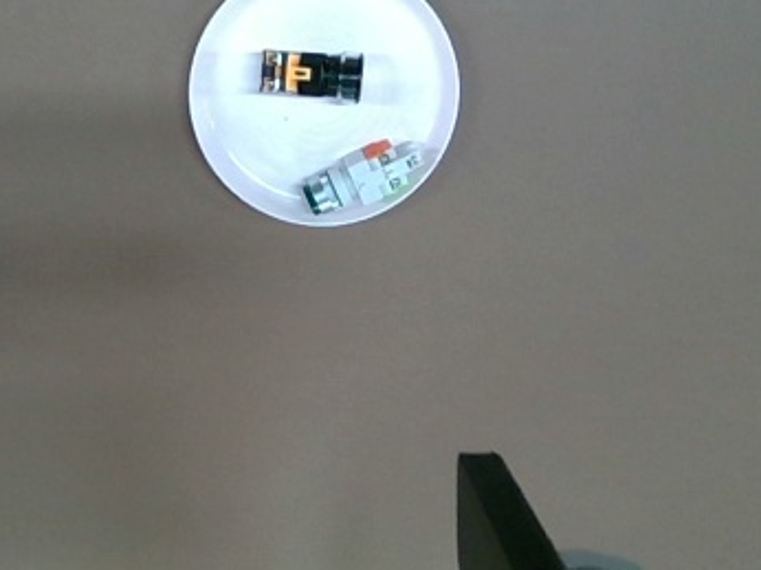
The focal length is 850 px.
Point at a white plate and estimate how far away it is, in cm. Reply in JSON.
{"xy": [317, 3], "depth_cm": 58.4}
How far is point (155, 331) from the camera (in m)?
0.634
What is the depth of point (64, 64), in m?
0.595
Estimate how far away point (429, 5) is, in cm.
58.6
